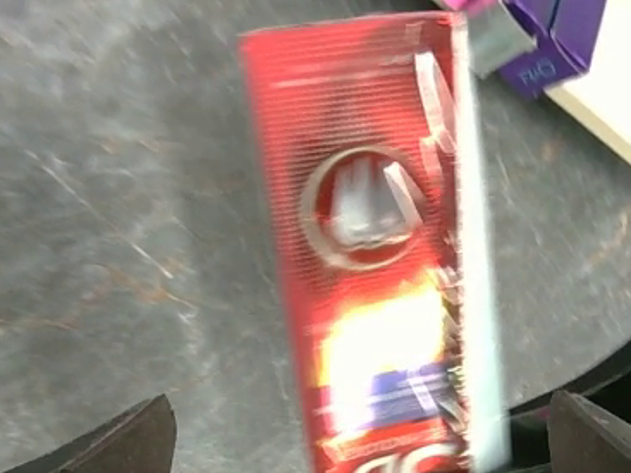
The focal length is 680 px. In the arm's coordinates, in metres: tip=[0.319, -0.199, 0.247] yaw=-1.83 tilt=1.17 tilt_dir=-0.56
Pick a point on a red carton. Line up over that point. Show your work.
Red carton: pixel (351, 98)
Spot straight below the gripper: (104, 442)
Error right in the picture ~ 0.005 m
Error up in the picture ~ 0.083 m
Picture right, in the arm's axes = (cos(yaw), sin(yaw)) = (cos(-1.83), sin(-1.83)) = (-0.256, -0.967)
Picture up, in the arm's axes = (-sin(yaw), cos(yaw)) = (0.967, -0.256)
Move = error right * picture right + error up * picture up = 0.005 * (-0.256, -0.967) + 0.083 * (0.967, -0.256) = (0.079, -0.026) m
Target = tip + move = (0.319, -0.199) + (0.079, -0.026) = (0.398, -0.225) m
Distance to move = sqrt(0.079**2 + (-0.026)**2) = 0.083 m
Lined up before moving (within 0.02 m)? 0.083 >= 0.02, so no
